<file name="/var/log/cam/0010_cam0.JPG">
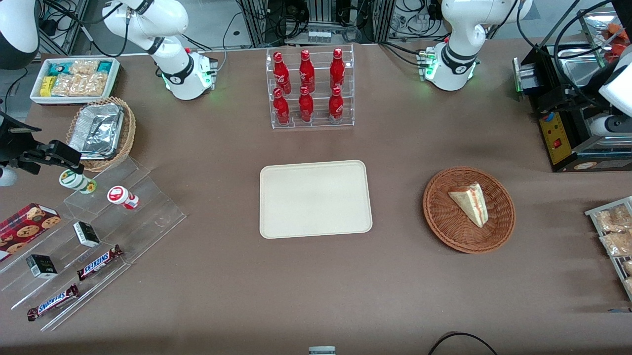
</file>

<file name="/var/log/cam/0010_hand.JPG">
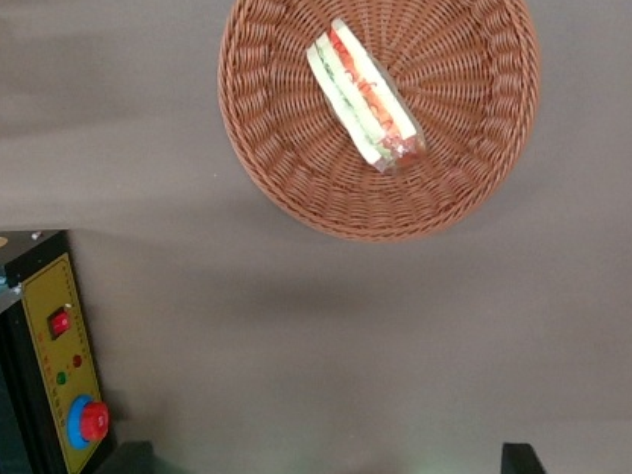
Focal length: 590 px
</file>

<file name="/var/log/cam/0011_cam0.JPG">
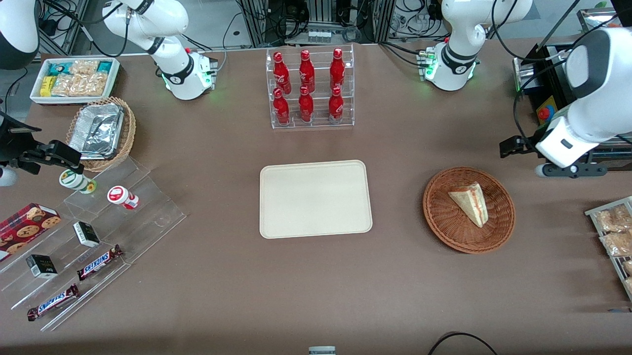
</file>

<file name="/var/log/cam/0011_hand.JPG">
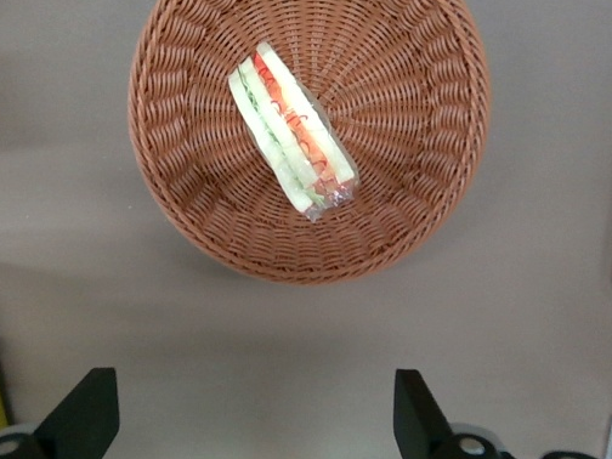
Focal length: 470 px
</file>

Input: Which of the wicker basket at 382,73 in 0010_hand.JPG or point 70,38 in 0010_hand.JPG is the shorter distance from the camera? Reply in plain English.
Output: Looking at the wicker basket at 382,73 in 0010_hand.JPG and point 70,38 in 0010_hand.JPG, the camera sits closer to the wicker basket at 382,73 in 0010_hand.JPG.
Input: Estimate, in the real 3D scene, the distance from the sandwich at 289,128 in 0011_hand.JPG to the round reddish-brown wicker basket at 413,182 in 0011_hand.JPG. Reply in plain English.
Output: A straight line from the sandwich at 289,128 in 0011_hand.JPG to the round reddish-brown wicker basket at 413,182 in 0011_hand.JPG would be 148mm long.
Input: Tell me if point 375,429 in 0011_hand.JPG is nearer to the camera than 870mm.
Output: yep
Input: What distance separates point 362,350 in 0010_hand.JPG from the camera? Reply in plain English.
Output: In camera coordinates, point 362,350 in 0010_hand.JPG has a depth of 688mm.
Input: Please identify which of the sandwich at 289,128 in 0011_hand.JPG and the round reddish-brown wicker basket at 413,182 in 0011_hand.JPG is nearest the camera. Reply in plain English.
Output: The sandwich at 289,128 in 0011_hand.JPG and the round reddish-brown wicker basket at 413,182 in 0011_hand.JPG differ in depth, and the closer of them is the sandwich.
